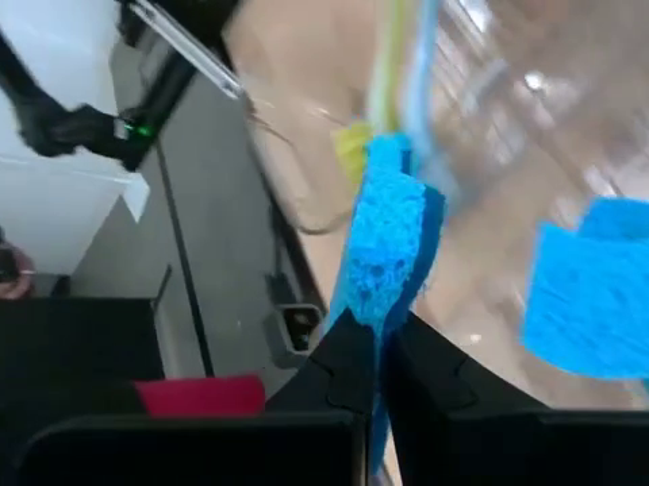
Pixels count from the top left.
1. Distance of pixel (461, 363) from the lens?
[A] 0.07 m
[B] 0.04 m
[A]
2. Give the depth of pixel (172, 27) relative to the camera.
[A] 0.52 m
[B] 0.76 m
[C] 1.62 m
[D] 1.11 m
[A]
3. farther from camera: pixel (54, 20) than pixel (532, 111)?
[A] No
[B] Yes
[B]
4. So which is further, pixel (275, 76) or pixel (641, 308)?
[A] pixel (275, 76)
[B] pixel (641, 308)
[A]
